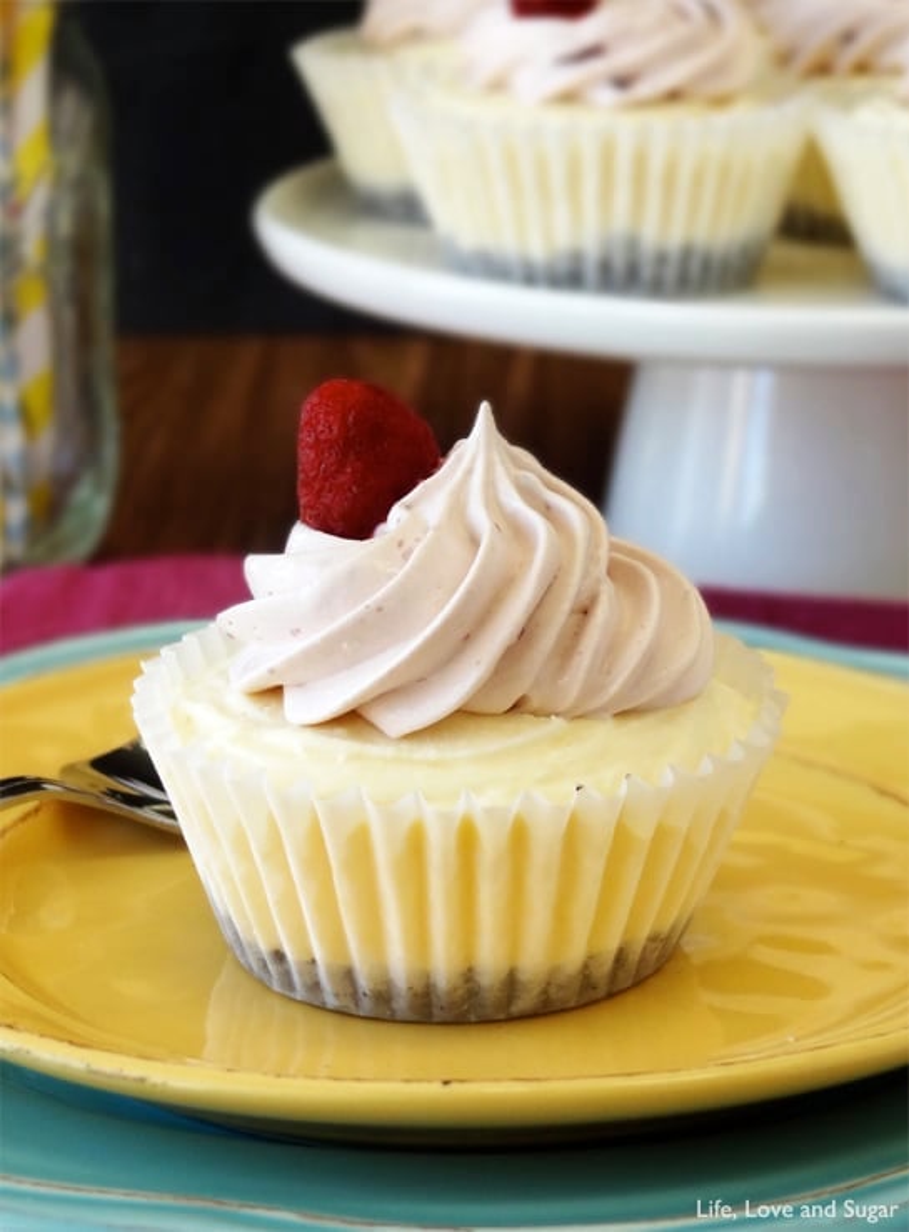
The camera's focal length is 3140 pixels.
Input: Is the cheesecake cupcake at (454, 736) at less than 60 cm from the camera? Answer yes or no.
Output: Yes
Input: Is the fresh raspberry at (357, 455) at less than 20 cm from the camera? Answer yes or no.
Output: No
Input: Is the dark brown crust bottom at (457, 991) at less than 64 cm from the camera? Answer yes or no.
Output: Yes
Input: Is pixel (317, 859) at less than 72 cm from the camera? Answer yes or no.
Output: Yes
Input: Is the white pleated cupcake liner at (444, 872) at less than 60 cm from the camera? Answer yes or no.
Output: Yes
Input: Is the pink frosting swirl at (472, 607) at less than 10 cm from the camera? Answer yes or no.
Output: No
